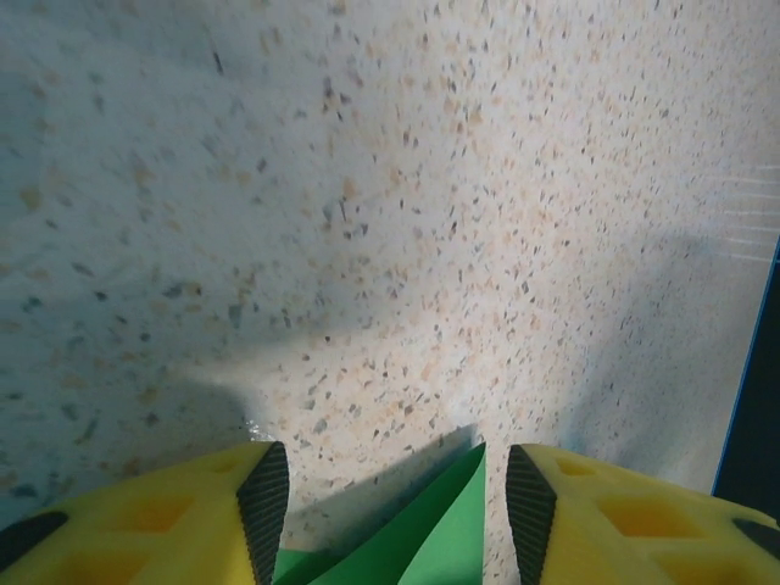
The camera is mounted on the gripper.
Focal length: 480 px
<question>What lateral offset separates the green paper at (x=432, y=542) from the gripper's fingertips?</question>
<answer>0.4 inches right</answer>
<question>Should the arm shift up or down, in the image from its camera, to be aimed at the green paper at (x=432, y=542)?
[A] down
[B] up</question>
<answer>[A]</answer>
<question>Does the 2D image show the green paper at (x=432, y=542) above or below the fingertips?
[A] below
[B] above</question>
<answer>[A]</answer>
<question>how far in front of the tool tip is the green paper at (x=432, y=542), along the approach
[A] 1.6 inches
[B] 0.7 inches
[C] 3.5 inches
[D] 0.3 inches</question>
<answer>[B]</answer>
